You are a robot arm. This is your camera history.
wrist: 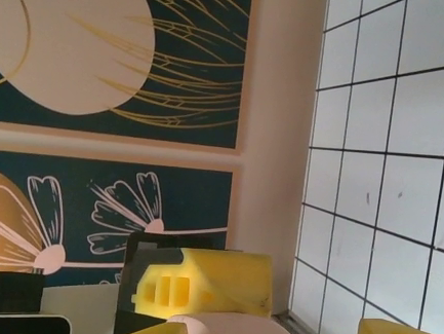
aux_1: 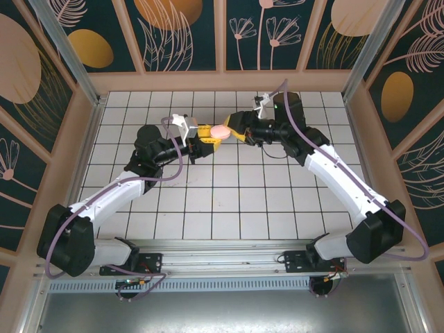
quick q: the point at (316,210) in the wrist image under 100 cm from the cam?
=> Yes
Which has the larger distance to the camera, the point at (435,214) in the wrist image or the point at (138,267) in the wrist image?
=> The point at (435,214) in the wrist image
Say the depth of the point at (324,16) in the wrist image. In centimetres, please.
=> 70.5 cm
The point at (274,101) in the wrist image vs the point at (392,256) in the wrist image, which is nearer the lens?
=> The point at (392,256) in the wrist image
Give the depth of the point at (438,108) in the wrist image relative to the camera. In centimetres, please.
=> 43.9 cm
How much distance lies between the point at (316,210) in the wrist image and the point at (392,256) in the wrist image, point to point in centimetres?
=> 20.0 cm
